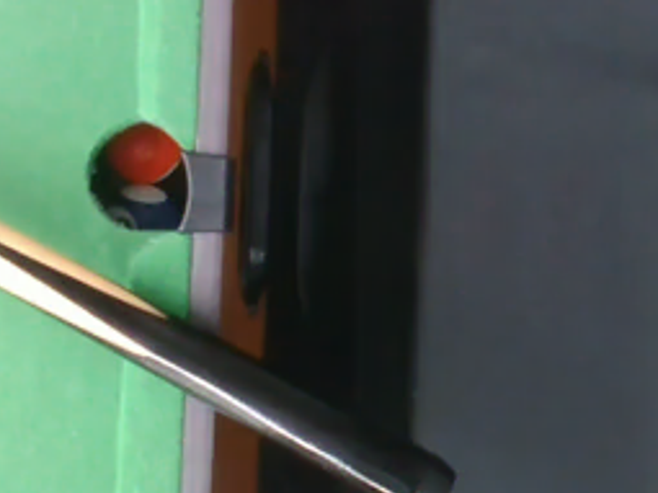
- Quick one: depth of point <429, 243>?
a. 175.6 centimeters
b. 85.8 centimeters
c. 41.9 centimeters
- c. 41.9 centimeters
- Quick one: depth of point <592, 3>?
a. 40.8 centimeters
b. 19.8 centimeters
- a. 40.8 centimeters
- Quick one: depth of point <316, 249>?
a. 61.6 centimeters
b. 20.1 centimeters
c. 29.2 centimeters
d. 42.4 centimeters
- d. 42.4 centimeters
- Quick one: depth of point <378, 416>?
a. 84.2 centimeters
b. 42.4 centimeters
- b. 42.4 centimeters
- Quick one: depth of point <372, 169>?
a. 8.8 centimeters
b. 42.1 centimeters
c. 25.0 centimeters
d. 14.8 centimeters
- b. 42.1 centimeters
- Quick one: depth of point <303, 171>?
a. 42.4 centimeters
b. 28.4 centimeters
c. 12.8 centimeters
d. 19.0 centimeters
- a. 42.4 centimeters
